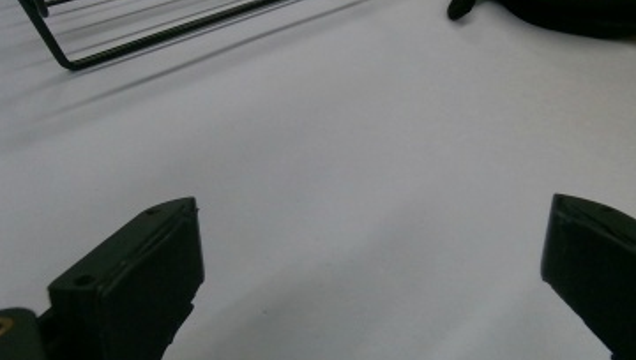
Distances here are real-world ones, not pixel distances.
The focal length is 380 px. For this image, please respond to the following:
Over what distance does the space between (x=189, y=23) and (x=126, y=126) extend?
8.0 cm

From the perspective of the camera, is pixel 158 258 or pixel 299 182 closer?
pixel 158 258

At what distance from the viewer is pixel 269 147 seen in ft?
0.570

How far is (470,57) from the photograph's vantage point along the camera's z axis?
0.224m

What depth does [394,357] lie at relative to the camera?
12.4 centimetres

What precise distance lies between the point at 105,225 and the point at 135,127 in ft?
0.163

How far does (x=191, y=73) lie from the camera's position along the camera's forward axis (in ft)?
0.654

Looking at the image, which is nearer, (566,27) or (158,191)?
(158,191)

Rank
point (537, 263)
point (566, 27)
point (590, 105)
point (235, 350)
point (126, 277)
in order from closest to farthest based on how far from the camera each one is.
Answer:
point (126, 277) < point (235, 350) < point (537, 263) < point (590, 105) < point (566, 27)

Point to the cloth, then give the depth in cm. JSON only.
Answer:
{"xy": [596, 0], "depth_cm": 23.5}

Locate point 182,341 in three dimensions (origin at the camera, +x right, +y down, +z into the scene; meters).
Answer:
(-0.043, 0.052, 0.123)

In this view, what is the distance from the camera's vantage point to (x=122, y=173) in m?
0.160

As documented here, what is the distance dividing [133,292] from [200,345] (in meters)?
0.066

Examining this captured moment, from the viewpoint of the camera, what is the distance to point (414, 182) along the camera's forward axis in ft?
0.547

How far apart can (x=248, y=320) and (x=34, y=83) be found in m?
0.157

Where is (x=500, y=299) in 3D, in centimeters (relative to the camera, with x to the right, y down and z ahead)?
(6.8, 4.4, 13.7)

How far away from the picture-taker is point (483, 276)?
0.467ft

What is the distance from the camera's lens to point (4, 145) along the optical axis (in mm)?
165
